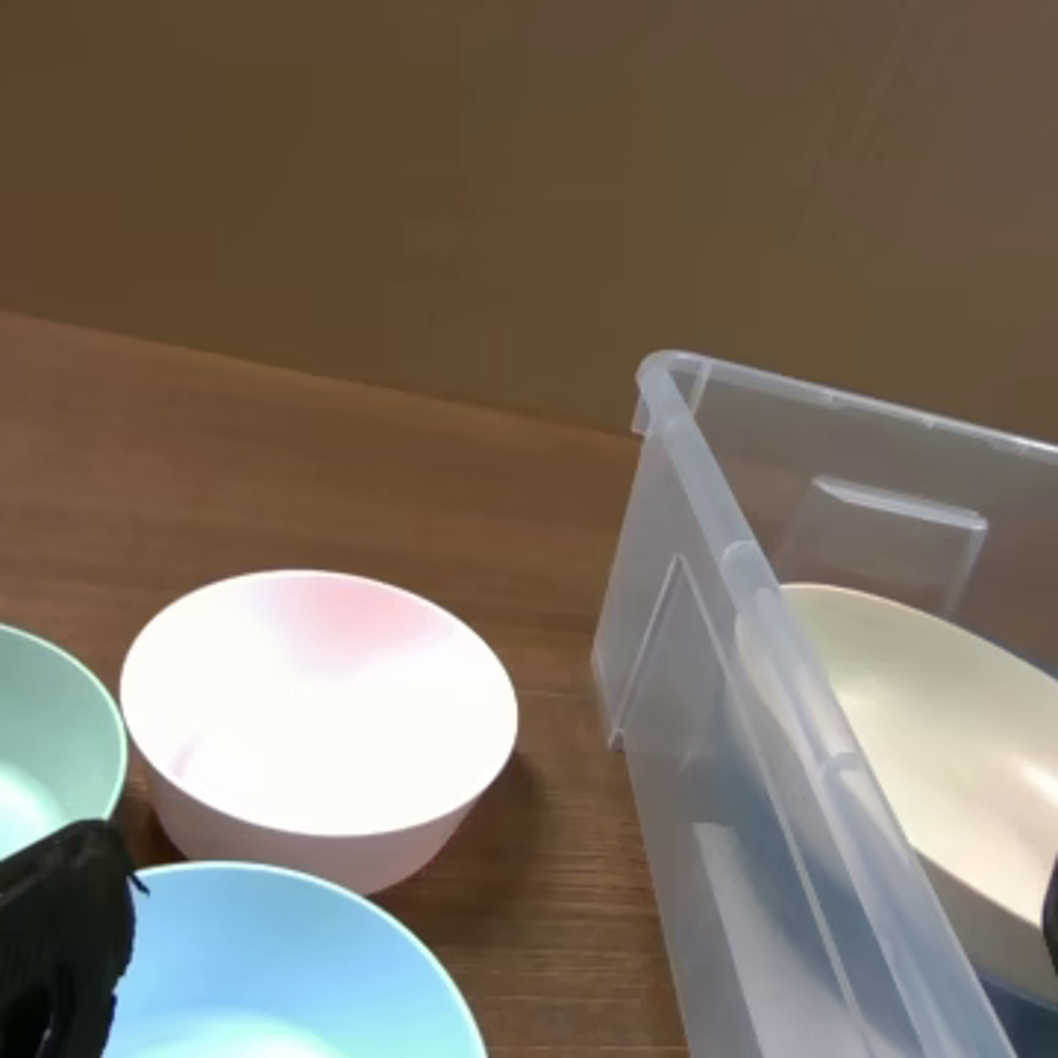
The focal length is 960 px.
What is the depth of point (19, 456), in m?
0.433
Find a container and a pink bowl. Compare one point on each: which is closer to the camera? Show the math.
Container: at (806, 483), depth ≈ 41.9 cm
Pink bowl: at (315, 695), depth ≈ 34.4 cm
Depths: 34.4 < 41.9
Answer: pink bowl
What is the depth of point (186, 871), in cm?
22.6
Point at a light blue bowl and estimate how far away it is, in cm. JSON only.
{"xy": [277, 971], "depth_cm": 23.9}
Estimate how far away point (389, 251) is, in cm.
56.3
